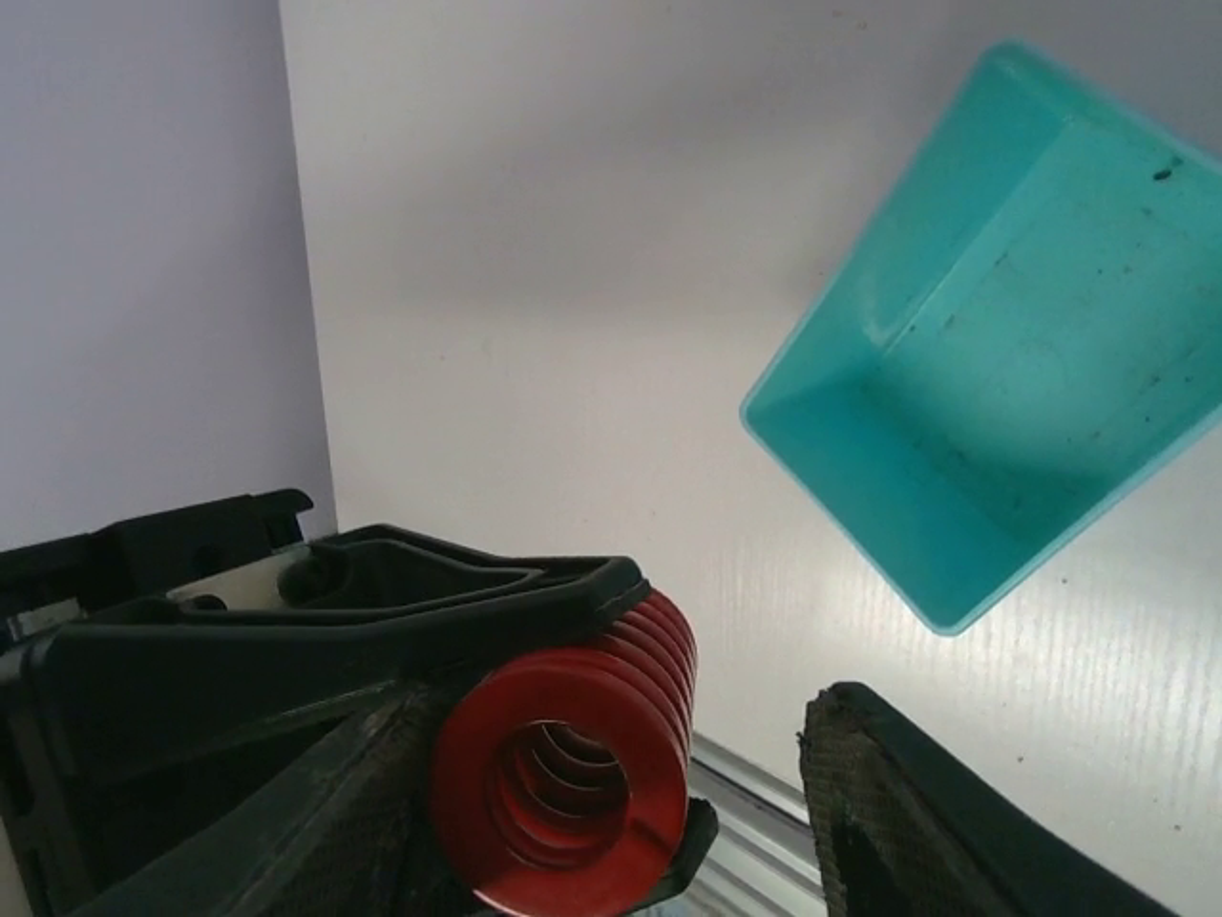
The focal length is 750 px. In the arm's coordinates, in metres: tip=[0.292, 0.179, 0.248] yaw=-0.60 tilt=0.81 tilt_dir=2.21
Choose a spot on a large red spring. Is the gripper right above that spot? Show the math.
Large red spring: pixel (564, 765)
Spot straight below the gripper: (1097, 447)
Offset right in the image ≈ -0.005 m
Offset up in the image ≈ -0.006 m
Image right, in the arm's axes = (cos(yaw), sin(yaw)) = (cos(-0.60), sin(-0.60)) = (0.825, -0.565)
Image up, in the arm's axes = (-sin(yaw), cos(yaw)) = (0.565, 0.825)
Move = offset right × image right + offset up × image up = -0.005 × (0.825, -0.565) + (-0.006) × (0.565, 0.825) = (-0.008, -0.002) m
Target = tip + move = (0.292, 0.179) + (-0.008, -0.002) = (0.284, 0.177) m
Length of the move = √((-0.008)² + (-0.002)²) = 0.008 m
Lined up (within 0.02 m)? 0.008 < 0.02, so yes
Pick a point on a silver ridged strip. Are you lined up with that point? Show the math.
Silver ridged strip: pixel (764, 799)
Spot straight below the gripper: (1097, 447)
Offset right in the image ≈ -0.135 m
Offset up in the image ≈ -0.214 m
Image right, in the arm's axes = (cos(yaw), sin(yaw)) = (cos(-0.60), sin(-0.60)) = (0.825, -0.565)
Image up, in the arm's axes = (-sin(yaw), cos(yaw)) = (0.565, 0.825)
Move = offset right × image right + offset up × image up = -0.135 × (0.825, -0.565) + (-0.214) × (0.565, 0.825) = (-0.232, -0.100) m
Target = tip + move = (0.292, 0.179) + (-0.232, -0.100) = (0.060, 0.079) m
Length of the move = √((-0.232)² + (-0.100)²) = 0.253 m
Lined up (within 0.02 m)? 0.253 ≥ 0.02, so no
